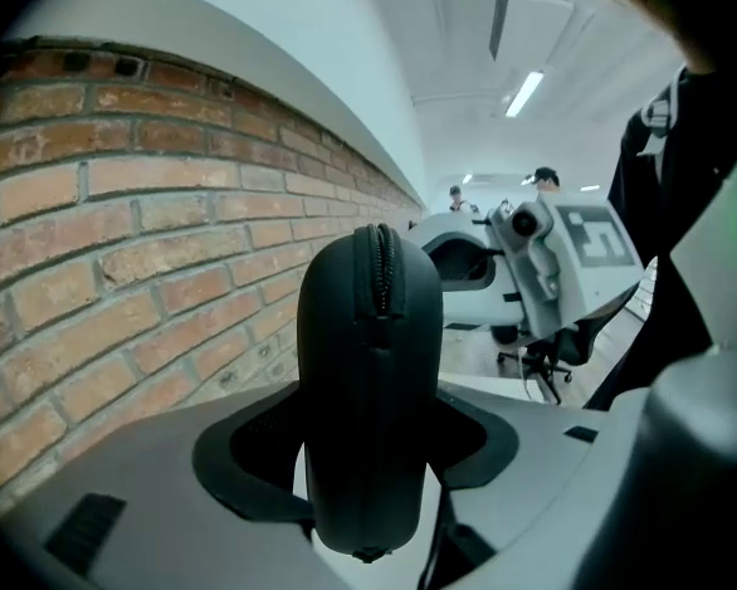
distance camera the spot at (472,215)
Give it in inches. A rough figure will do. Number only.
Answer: 5
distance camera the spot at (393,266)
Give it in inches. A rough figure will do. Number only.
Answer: 3
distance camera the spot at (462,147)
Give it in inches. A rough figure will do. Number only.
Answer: 123
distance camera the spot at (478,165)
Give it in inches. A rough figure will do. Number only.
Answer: 132
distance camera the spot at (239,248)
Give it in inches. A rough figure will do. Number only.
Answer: 12
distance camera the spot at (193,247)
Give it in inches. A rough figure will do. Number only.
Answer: 8
